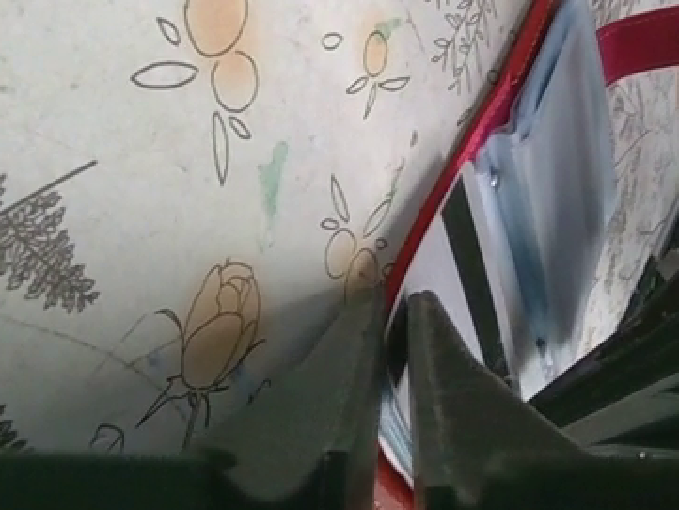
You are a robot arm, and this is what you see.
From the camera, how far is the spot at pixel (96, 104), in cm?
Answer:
9.5
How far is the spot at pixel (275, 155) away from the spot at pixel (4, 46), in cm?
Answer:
4.8
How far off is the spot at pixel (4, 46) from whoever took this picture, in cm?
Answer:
8.4
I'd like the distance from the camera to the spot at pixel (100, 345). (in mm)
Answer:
101
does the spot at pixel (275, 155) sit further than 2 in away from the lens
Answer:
yes
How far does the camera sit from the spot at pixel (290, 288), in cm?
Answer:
13.3
